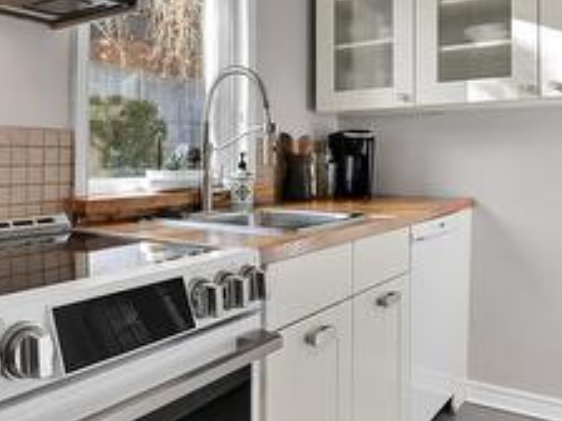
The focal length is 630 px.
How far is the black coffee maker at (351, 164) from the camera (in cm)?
280.7
